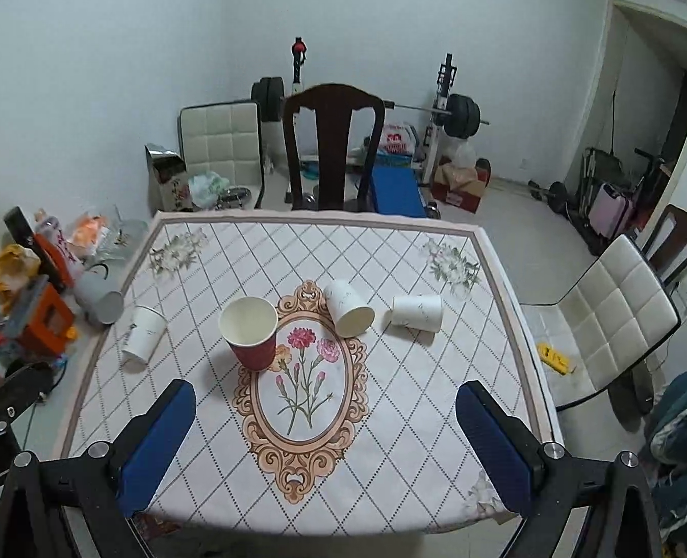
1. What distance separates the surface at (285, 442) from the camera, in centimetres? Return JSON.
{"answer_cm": 41.9}
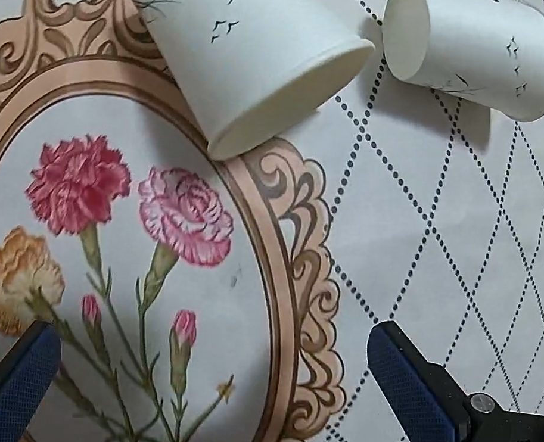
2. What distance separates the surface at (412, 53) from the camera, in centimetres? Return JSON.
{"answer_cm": 15.9}
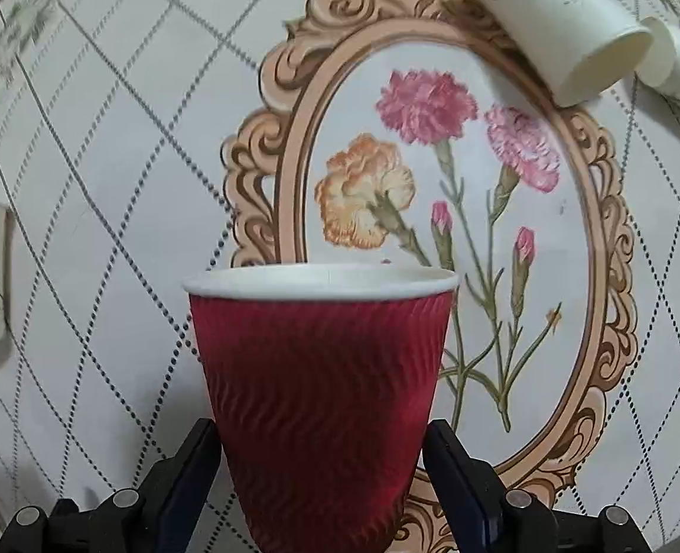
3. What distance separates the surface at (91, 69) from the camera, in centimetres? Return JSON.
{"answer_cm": 16.9}
